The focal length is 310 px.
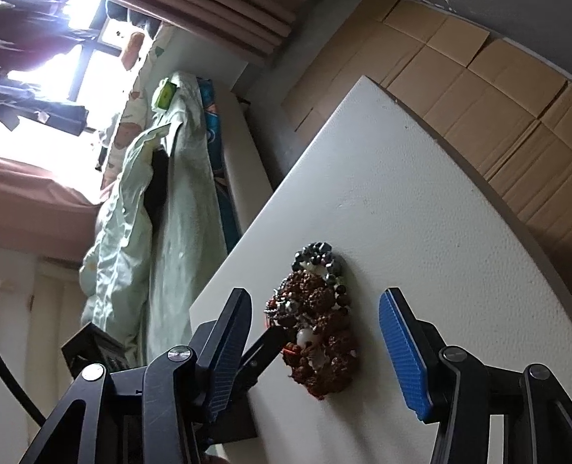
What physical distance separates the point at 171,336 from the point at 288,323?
0.413 metres

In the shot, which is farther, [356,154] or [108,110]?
[108,110]

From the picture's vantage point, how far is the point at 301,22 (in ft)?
4.227

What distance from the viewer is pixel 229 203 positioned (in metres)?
0.829

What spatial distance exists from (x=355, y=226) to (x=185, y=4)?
139.1 cm

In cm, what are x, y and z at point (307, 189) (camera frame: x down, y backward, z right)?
(-4.0, -28.2, 1.9)

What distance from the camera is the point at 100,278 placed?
3.886 feet

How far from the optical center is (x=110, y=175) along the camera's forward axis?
172.9cm

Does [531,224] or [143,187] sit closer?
[531,224]

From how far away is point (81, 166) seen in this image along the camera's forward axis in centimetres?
207.0

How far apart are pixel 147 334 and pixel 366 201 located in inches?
28.13

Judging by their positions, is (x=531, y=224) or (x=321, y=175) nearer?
(x=321, y=175)

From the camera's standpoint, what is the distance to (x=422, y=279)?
172 mm

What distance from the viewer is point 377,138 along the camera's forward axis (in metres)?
0.219

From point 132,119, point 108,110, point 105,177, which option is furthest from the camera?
point 108,110

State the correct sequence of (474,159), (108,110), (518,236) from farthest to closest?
(108,110)
(474,159)
(518,236)

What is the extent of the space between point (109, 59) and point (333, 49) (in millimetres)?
1963

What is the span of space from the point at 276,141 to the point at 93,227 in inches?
57.34

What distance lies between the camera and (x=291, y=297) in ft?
0.755

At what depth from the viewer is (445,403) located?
2.45 inches

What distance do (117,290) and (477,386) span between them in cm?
89.2

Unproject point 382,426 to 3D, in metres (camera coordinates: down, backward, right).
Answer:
(0.133, -0.169, 0.062)

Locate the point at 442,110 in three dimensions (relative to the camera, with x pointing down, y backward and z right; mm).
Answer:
(-290, -618, 369)
